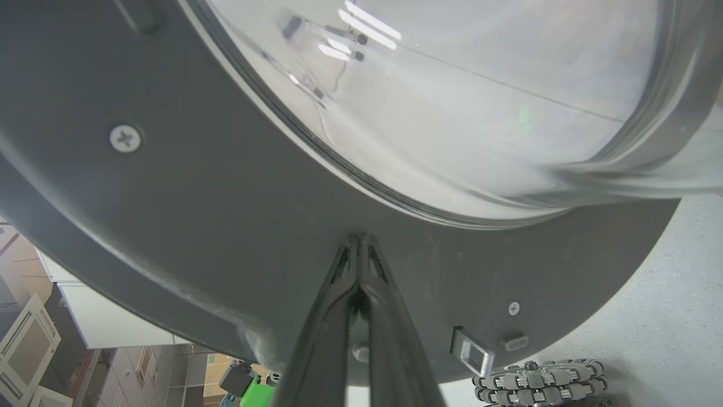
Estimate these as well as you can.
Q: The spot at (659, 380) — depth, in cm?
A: 36.0 centimetres
